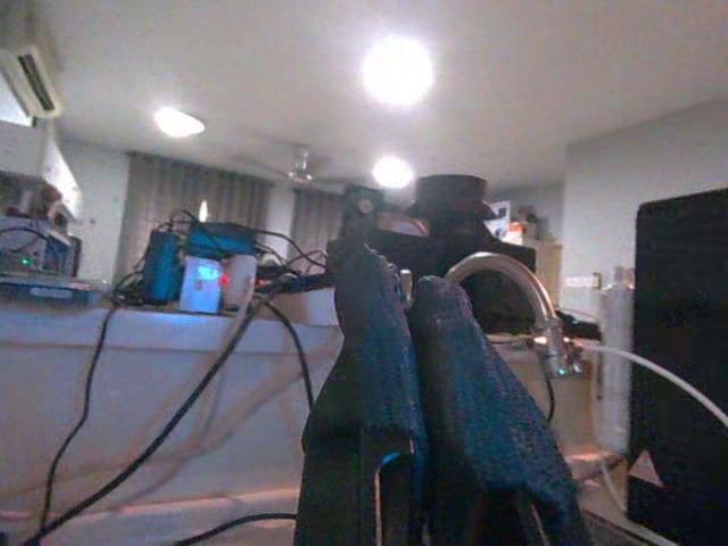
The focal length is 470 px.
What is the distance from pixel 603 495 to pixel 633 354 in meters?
0.266

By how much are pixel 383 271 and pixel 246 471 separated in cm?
49.2

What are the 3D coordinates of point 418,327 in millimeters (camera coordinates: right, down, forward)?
(9, 9, 84)

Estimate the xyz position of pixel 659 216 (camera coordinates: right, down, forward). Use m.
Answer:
(0.385, -0.080, 0.605)

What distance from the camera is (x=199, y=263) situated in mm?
536

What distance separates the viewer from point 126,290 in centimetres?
50.8

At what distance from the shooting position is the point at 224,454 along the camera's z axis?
501 mm

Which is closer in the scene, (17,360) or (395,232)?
(17,360)

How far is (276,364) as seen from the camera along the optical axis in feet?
1.716

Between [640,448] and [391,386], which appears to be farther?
[640,448]

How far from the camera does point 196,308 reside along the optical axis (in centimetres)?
52.9

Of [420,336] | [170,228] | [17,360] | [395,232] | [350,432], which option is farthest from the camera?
[395,232]

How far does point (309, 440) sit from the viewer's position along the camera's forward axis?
0.214 feet

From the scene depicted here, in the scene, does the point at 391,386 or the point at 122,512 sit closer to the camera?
the point at 391,386

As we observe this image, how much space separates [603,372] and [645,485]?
0.150 metres

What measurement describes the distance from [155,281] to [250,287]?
0.114 m

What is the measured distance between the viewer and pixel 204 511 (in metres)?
0.487

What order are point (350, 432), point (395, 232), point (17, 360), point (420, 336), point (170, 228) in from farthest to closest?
point (395, 232) > point (170, 228) > point (17, 360) > point (420, 336) > point (350, 432)

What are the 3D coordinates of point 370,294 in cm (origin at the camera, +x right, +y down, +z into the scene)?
(0.0, 0.3, 8.3)

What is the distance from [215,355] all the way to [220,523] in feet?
0.593

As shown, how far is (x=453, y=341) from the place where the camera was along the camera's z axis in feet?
0.243

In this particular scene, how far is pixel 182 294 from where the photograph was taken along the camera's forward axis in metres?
0.527
